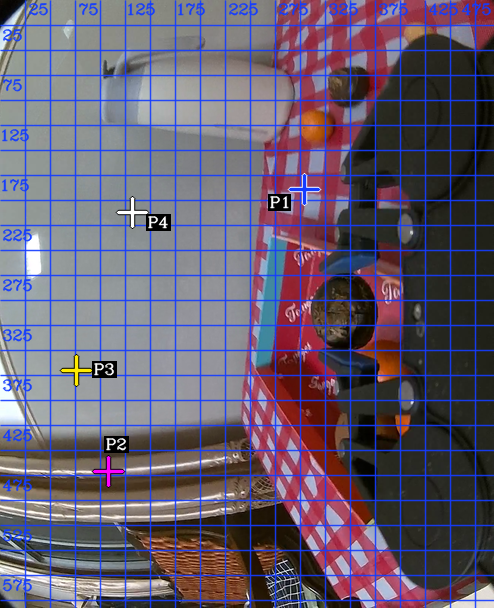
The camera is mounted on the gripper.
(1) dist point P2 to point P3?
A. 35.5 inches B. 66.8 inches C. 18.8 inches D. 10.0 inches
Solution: D
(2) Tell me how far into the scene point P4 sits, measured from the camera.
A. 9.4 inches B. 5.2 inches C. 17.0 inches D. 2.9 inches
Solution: C
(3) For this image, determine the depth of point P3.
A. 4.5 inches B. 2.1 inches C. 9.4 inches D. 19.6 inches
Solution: D
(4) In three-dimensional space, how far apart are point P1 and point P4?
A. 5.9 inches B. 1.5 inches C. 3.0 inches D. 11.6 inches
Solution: D
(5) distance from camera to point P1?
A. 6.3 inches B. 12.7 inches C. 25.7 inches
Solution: B
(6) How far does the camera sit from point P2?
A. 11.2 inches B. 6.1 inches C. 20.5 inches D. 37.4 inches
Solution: C
